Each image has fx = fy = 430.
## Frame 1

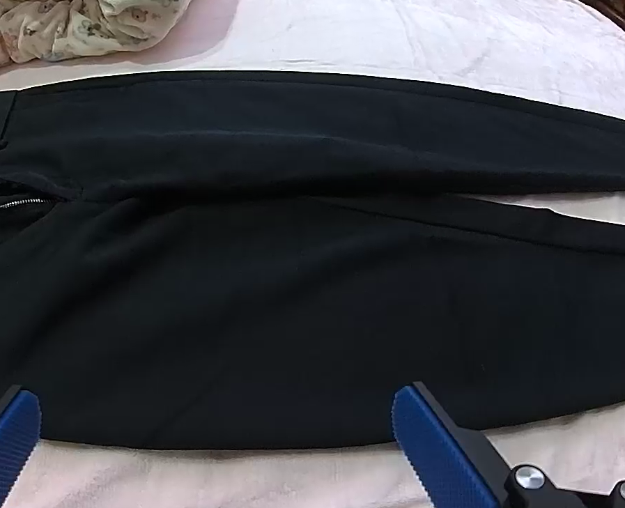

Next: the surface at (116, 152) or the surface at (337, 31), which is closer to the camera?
The surface at (116, 152)
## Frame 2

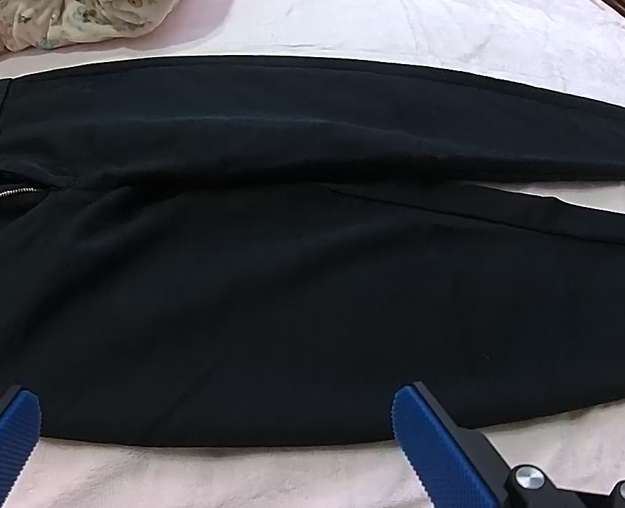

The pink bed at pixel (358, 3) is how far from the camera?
615 mm
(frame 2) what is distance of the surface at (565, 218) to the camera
335 mm
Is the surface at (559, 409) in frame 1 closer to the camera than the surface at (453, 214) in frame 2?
Yes
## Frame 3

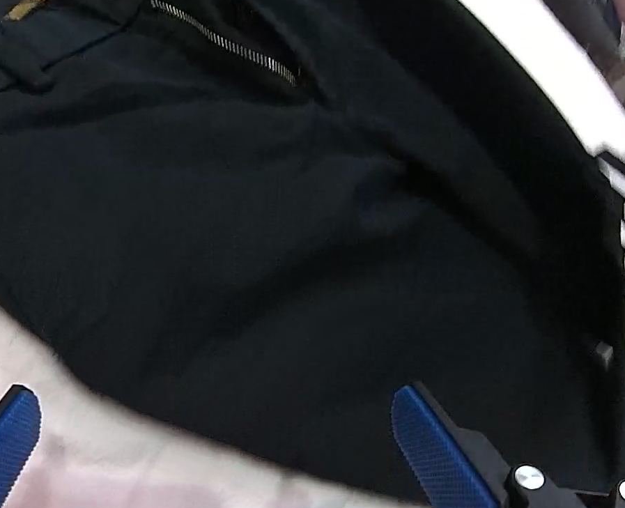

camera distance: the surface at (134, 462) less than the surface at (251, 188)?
Yes
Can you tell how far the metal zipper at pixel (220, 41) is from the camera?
225 mm
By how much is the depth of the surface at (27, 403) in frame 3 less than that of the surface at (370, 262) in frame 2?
205 mm
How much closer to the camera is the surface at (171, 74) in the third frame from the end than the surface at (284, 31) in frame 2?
69 mm
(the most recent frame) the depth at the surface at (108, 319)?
152 mm
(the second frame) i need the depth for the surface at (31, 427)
90 mm
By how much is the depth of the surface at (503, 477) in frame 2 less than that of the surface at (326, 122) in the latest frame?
168 mm
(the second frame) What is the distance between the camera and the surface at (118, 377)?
226 mm
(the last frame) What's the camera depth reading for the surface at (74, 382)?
147 mm
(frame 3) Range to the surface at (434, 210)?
285 mm
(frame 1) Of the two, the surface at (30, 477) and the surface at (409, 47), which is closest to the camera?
The surface at (30, 477)
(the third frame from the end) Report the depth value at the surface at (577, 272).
323 mm
